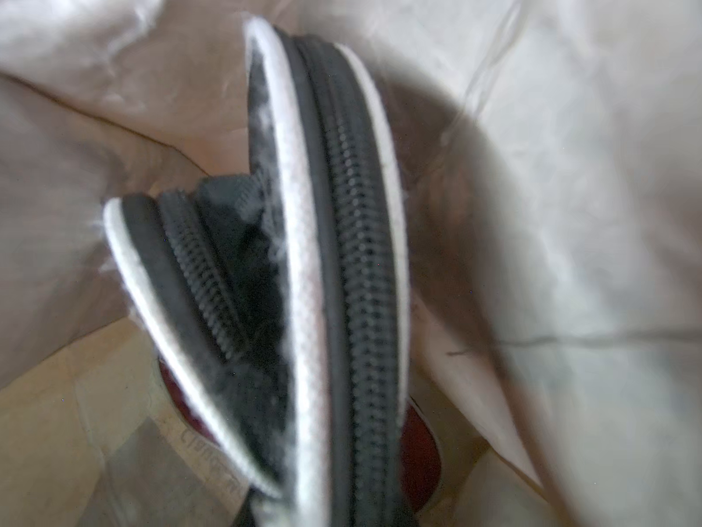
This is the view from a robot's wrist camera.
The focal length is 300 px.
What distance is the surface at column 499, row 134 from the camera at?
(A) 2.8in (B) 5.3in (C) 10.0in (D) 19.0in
(A)
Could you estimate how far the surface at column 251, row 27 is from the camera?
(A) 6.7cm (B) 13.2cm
(A)
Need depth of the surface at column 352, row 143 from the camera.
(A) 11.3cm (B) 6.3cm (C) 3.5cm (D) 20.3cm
(B)
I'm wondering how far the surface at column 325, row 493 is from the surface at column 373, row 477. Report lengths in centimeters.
0.9cm.
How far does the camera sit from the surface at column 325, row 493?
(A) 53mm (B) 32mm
(A)
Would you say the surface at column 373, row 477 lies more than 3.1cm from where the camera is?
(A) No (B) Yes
(B)
